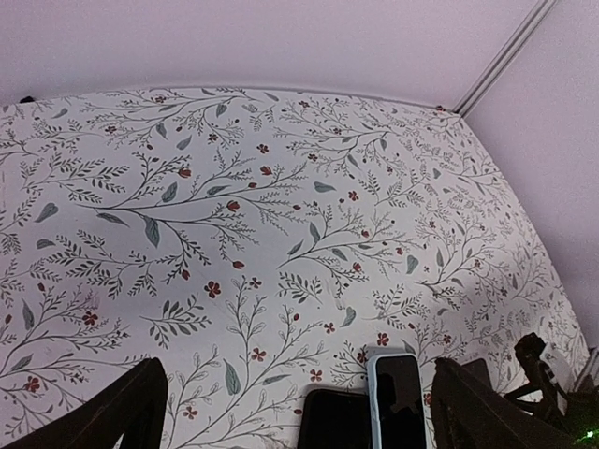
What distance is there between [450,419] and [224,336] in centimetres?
24.3

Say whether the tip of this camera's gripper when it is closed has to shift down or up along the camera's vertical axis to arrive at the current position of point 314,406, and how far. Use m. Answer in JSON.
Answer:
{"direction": "down", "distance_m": 0.124}

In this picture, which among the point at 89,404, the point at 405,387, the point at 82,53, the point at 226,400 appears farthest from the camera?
the point at 82,53

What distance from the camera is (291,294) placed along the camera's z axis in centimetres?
33.4

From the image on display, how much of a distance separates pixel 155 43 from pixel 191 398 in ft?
1.489

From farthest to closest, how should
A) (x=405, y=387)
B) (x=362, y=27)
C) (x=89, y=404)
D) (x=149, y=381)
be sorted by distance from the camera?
(x=362, y=27)
(x=405, y=387)
(x=149, y=381)
(x=89, y=404)

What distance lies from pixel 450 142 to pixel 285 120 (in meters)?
0.394

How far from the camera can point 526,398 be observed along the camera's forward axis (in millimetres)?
355

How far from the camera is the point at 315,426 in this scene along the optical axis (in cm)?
25.5

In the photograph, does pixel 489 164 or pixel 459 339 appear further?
pixel 489 164

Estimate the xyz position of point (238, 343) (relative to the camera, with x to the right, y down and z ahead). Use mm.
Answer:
(-56, 119, 287)

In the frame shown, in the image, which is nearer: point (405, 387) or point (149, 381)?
point (149, 381)

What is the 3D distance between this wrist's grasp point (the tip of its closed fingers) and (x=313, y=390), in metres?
0.216

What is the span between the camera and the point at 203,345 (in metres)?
0.275

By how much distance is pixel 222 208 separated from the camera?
36.0 centimetres

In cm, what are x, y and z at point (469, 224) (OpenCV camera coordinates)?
(30.5, 0.9, 50.7)

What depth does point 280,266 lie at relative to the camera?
347mm

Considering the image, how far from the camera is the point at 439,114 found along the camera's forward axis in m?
0.698

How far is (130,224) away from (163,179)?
72 millimetres

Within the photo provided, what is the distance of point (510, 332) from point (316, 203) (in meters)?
0.377

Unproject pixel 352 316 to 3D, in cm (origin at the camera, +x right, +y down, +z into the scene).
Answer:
(6.2, 10.8, 34.3)

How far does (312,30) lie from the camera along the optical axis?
1.511 ft

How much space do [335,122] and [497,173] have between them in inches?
17.40

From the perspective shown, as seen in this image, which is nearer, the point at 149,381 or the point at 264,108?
the point at 149,381

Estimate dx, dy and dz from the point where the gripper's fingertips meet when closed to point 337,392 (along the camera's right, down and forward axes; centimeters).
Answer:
(4.0, 11.8, 18.7)

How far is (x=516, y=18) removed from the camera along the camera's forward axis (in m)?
0.524

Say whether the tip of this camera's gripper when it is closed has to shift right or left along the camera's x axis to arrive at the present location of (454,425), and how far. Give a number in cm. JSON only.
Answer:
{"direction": "right", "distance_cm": 4.9}
